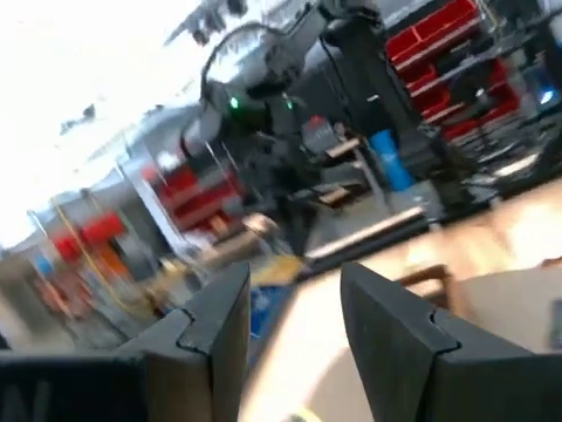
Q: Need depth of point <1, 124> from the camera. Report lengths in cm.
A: about 342.6 cm
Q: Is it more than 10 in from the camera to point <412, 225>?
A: yes
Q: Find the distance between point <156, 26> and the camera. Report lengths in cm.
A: about 356.9 cm
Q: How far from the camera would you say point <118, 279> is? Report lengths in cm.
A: about 284.2 cm
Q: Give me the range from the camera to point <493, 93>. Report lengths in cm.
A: about 347.6 cm
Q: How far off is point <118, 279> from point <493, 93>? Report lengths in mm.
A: about 3579 mm
